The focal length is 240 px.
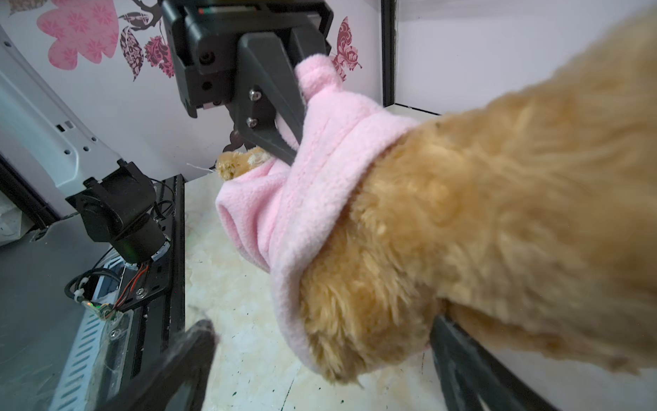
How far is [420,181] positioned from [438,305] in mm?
45

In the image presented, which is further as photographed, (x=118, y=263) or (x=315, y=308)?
(x=118, y=263)

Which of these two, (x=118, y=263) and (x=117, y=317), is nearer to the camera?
(x=117, y=317)

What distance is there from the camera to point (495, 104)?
6.9 centimetres

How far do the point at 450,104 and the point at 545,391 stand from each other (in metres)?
0.648

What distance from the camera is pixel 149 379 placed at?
0.065 meters

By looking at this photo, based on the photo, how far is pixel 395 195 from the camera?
0.246 feet

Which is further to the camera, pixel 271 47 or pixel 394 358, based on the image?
pixel 271 47

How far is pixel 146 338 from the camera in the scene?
0.297m

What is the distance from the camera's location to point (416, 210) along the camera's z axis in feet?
0.237

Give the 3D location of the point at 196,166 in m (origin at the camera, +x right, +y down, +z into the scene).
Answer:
(-0.383, -0.107, 0.668)

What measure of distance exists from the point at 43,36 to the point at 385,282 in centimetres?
74.9

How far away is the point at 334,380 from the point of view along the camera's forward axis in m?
0.102

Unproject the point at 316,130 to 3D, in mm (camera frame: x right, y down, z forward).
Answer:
(-6, -31, 104)

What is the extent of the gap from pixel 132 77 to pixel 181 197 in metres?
0.279

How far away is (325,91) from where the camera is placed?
0.120 meters

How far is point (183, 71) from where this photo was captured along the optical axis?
119mm

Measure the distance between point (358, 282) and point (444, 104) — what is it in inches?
29.80

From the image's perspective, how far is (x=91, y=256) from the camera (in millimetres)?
428

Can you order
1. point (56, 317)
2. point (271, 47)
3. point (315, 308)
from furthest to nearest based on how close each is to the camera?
1. point (56, 317)
2. point (271, 47)
3. point (315, 308)

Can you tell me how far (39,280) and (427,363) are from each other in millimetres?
617

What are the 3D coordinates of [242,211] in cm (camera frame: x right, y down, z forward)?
(-5.2, 0.3, 14.1)

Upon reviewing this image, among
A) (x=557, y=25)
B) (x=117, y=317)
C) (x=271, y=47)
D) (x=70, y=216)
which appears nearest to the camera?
(x=271, y=47)
